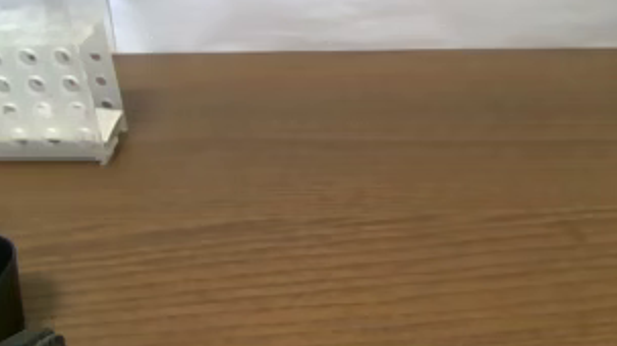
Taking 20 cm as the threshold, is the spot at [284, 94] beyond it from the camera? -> yes
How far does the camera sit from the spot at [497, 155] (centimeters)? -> 45.9 cm
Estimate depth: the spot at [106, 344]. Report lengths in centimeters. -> 33.2 cm
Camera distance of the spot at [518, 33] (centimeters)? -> 60.8 cm
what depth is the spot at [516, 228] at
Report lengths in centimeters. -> 38.7 cm
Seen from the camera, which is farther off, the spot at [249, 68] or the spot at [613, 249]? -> the spot at [249, 68]
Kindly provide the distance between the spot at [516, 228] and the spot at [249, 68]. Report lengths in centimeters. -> 30.3 cm
